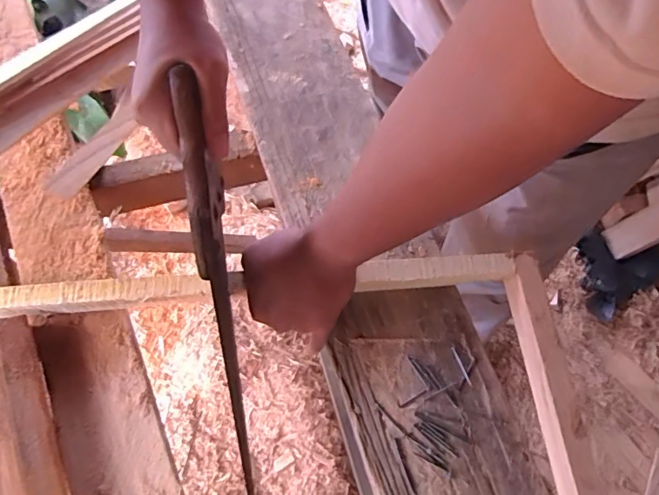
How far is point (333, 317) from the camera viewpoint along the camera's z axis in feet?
1.62

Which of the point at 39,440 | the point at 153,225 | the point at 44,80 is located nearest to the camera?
the point at 39,440

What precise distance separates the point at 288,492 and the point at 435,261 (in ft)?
1.88

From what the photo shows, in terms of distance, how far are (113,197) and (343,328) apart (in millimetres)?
329

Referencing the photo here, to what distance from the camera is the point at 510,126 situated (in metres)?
0.26

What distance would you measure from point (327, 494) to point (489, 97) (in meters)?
0.79

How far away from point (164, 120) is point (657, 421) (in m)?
1.18

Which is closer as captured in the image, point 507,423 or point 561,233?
point 507,423

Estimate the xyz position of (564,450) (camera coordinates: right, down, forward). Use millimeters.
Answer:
(205, 177, 437)

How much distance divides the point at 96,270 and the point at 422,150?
1.319 ft

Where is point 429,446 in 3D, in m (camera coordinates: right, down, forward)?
(0.095, 0.190, 0.473)

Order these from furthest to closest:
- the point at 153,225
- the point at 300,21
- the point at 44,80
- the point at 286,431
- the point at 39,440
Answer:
the point at 153,225 → the point at 286,431 → the point at 300,21 → the point at 44,80 → the point at 39,440

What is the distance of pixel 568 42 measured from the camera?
0.20 meters

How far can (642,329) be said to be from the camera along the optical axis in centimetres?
115.4

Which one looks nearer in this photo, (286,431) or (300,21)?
(300,21)

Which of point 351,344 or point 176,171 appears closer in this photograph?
point 351,344

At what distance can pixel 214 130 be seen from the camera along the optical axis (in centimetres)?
38.9

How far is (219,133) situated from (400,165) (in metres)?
0.16

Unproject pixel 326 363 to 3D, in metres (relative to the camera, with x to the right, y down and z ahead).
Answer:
(-0.005, 0.140, 0.592)

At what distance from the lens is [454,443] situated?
0.48 m

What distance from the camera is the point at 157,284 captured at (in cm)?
48.8

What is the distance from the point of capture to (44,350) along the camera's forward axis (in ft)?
1.66

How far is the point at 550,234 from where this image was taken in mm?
601
